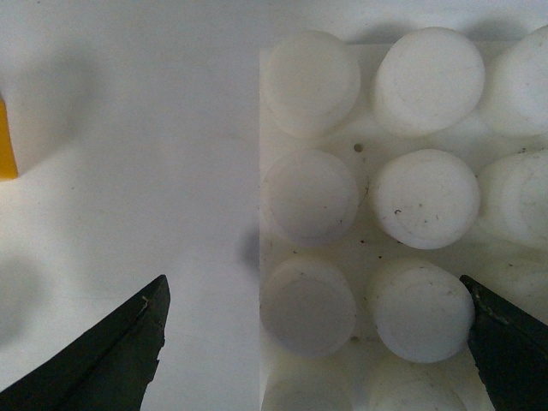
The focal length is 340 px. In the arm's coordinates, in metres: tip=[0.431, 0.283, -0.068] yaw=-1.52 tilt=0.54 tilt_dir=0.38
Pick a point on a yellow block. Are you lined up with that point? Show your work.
Yellow block: pixel (8, 141)
Going straight down, the gripper lands at: (301, 286)
Offset right in the image ≈ -0.120 m
Offset up in the image ≈ 0.047 m
Image right, in the arm's axes = (cos(yaw), sin(yaw)) = (cos(-1.52), sin(-1.52)) = (0.051, -0.999)
Image up, in the arm's axes = (-sin(yaw), cos(yaw)) = (0.999, 0.051)
Move = offset right · image right + offset up · image up = -0.120 · (0.051, -0.999) + 0.047 · (0.999, 0.051) = (0.041, 0.122) m
Goal = tip + move = (0.431, 0.283) + (0.041, 0.122) = (0.472, 0.405) m
Length of the move = √(0.041² + 0.122²) = 0.129 m
Lined up (within 0.02 m)? 0.129 ≥ 0.02, so no
